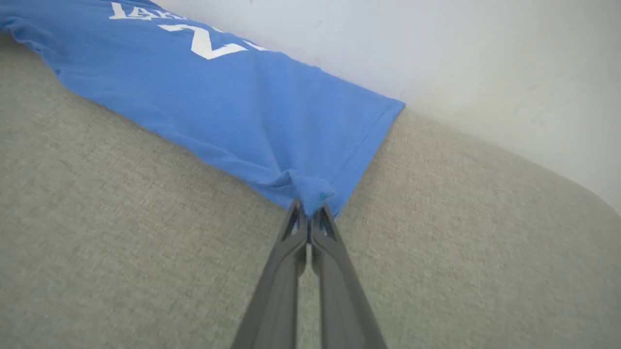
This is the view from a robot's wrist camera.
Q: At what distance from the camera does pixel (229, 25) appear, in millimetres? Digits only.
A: 380
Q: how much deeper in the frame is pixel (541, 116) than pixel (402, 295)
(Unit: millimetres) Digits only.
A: 167
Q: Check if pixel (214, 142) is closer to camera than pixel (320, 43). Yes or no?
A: Yes
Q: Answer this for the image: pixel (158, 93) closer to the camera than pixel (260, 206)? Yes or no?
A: No
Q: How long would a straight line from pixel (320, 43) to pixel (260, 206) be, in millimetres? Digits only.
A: 292
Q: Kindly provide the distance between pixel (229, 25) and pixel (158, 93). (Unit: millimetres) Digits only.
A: 258
